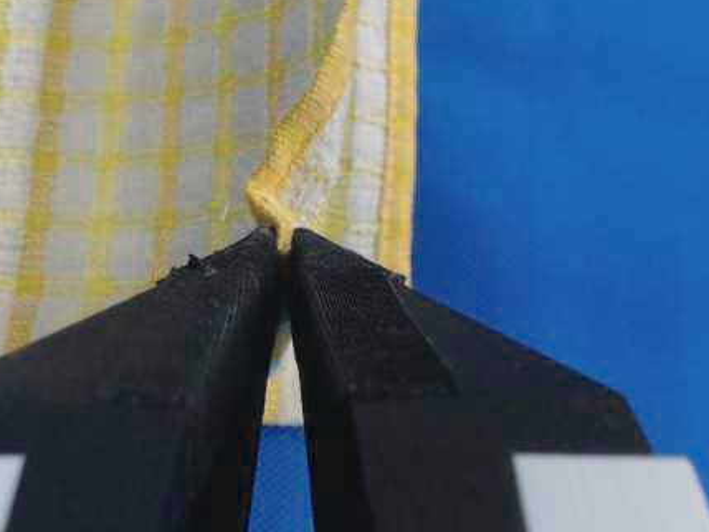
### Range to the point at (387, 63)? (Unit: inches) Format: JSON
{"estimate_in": 9.7}

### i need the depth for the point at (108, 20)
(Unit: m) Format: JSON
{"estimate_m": 0.230}

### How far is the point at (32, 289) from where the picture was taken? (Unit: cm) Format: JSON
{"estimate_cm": 20.8}

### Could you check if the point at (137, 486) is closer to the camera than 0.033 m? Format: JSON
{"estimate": false}

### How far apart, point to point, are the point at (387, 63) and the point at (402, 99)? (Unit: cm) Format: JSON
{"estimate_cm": 1.0}

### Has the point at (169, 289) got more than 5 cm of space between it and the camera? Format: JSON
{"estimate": true}

